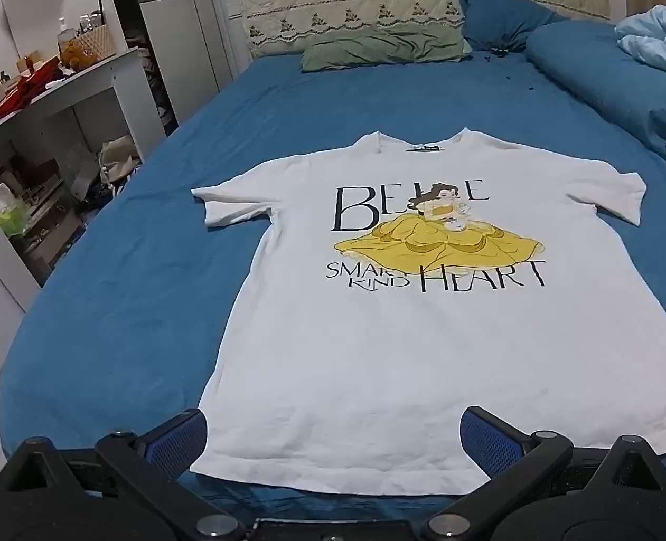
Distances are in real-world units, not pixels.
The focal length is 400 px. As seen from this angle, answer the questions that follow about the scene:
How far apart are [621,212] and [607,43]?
30.35 inches

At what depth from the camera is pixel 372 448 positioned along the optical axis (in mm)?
277

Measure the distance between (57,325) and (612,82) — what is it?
3.952 ft

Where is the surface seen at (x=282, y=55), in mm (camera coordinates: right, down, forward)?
(-237, -1050, 1710)

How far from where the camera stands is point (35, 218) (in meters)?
1.021

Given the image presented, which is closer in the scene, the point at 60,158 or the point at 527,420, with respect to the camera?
the point at 527,420

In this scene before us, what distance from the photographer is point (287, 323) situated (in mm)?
370

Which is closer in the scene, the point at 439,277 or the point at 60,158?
the point at 439,277

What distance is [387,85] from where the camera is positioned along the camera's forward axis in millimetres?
1097

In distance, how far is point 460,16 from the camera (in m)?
1.498

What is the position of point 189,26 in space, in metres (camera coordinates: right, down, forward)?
(-0.659, -1.173, 1.521)

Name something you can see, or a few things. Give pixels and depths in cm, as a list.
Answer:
- blue bedsheet (127, 294): 48.1 cm

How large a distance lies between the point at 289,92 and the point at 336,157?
64.6 cm

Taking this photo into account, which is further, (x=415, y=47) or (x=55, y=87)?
(x=415, y=47)

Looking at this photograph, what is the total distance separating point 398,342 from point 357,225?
19.9 cm

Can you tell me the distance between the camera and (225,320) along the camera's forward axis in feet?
1.361

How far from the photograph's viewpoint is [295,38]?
5.511 feet

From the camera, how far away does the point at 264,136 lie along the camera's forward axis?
87.1cm
